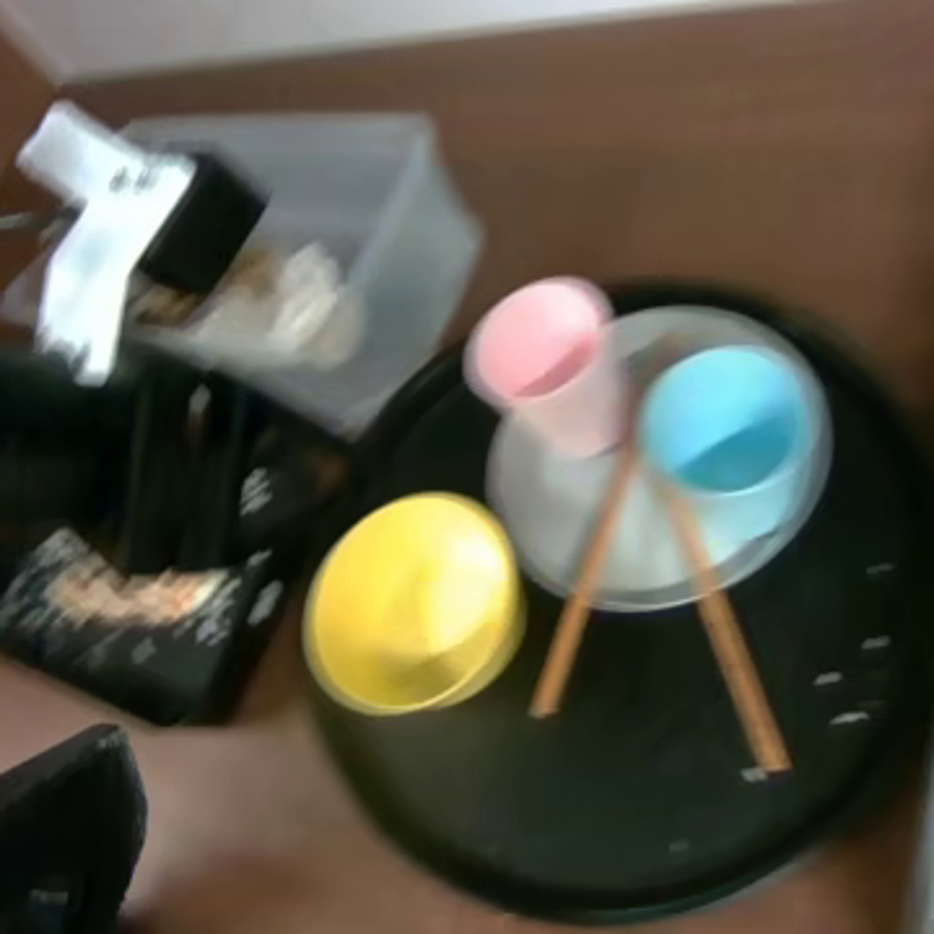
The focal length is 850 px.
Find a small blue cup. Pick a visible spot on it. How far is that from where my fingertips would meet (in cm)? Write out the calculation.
Where the fingertips would meet: at (535, 774), depth: about 9.5 cm
Small blue cup: at (727, 429), depth: about 43.0 cm
Ahead = object depth - fingertip depth = 43.0 - 9.5 = 33.5 cm
Right of the fingertips: about 9.7 cm
Down from the fingertips: about -5.3 cm
Distance = sqrt(ahead^2 + right^2 + down^2) = sqrt(33.5^2 + 9.7^2 + (-5.3)^2) = 35.3 cm
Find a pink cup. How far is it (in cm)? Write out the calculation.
Position in the image: (540, 364)
Edges: (544, 281), (544, 439)
Span in pixels = 439 - 281 = 158 px
Actual span: about 8.6 cm
Distance = focal length * actual span / span in pixels = 850 * 8.6 / 158 = 46.3 cm
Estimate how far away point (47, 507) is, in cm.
25.1
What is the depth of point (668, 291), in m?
0.516
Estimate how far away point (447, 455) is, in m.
0.545
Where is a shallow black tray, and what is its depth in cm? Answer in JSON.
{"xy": [592, 815], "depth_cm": 41.3}
